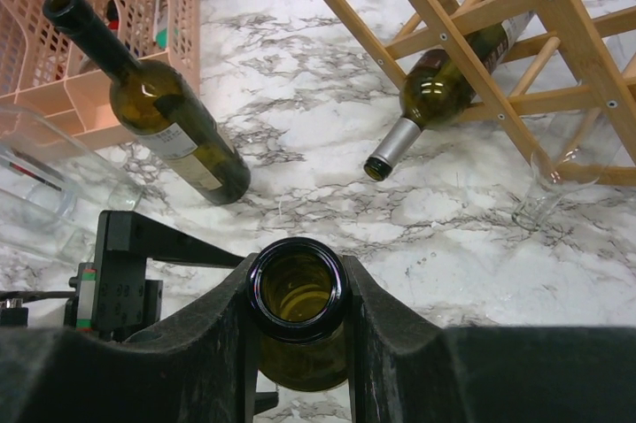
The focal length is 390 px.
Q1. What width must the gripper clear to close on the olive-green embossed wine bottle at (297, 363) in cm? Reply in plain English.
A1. Side to side, the width of the olive-green embossed wine bottle at (297, 363) is about 3 centimeters.

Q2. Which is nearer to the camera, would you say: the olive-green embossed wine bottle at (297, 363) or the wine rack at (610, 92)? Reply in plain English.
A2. Between the wine rack at (610, 92) and the olive-green embossed wine bottle at (297, 363), the nearer to the camera turns out to be the olive-green embossed wine bottle.

